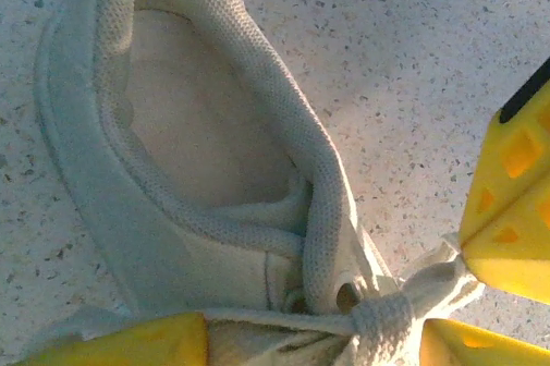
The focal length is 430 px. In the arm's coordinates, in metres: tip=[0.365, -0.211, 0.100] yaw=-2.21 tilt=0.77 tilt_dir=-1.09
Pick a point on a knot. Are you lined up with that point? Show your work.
Knot: pixel (379, 310)
Where the gripper would land if lowered straight down: (307, 337)
Error right in the image ≈ 0.017 m
Error up in the image ≈ 0.006 m
Image right, in the arm's axes = (cos(yaw), sin(yaw)) = (cos(-2.21), sin(-2.21)) = (-0.597, -0.803)
Image up, in the arm's axes = (-sin(yaw), cos(yaw)) = (0.803, -0.597)
Move = error right × image right + error up × image up = 0.017 × (-0.597, -0.803) + 0.006 × (0.803, -0.597) = (-0.005, -0.017) m
New position = tip + move = (0.365, -0.211) + (-0.005, -0.017) = (0.360, -0.228) m
Distance to move = √((-0.005)² + (-0.017)²) = 0.018 m
Lined up (within 0.02 m)? 0.018 < 0.02, so yes
